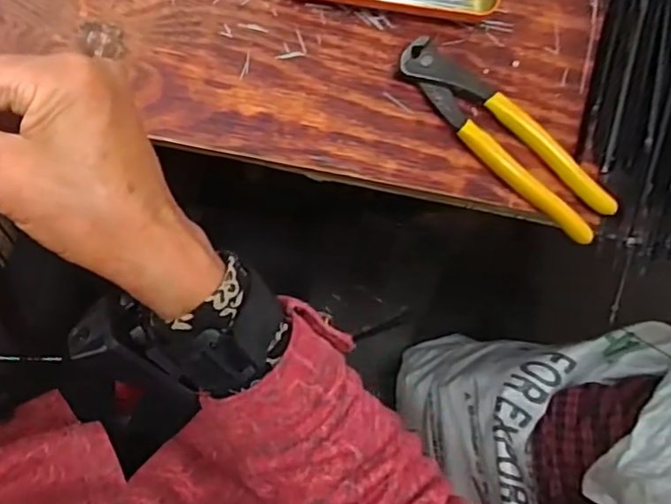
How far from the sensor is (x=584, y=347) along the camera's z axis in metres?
0.881

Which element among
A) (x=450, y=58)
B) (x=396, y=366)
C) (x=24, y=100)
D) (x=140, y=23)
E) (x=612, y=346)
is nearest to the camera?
(x=24, y=100)

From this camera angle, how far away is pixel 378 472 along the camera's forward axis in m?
0.301

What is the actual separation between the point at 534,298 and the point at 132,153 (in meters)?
1.128

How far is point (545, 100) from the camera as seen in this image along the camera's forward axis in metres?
0.461

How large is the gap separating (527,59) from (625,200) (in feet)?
0.376

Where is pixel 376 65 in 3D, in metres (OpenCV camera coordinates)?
(0.025, -0.125, 0.429)

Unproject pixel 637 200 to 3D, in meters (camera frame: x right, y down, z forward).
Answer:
(0.192, -0.034, 0.452)

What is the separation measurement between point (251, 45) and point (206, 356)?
0.768 ft

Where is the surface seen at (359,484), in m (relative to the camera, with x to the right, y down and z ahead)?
(0.009, 0.107, 0.296)

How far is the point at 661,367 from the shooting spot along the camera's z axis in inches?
32.41

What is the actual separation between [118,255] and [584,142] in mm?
344

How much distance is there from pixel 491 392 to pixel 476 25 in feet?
1.811

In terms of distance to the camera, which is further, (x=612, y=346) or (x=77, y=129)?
(x=612, y=346)

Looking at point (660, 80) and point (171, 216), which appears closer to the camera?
point (171, 216)

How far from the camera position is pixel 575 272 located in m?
1.138

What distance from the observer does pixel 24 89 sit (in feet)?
0.729

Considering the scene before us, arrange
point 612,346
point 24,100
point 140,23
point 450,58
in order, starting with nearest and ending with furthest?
point 24,100
point 140,23
point 450,58
point 612,346

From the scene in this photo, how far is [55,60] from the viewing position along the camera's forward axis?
0.228m

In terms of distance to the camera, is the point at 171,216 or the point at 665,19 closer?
the point at 171,216

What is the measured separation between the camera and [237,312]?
0.257m

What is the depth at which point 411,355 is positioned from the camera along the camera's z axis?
1173 mm

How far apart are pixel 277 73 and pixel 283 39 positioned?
25 mm
